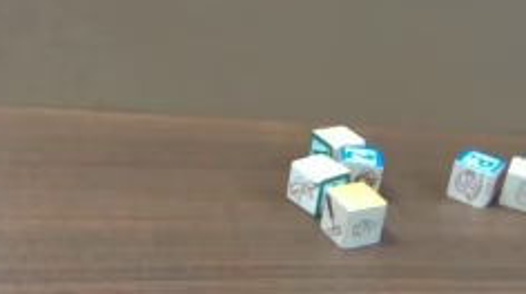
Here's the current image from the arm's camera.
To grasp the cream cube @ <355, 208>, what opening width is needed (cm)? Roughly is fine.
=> 4
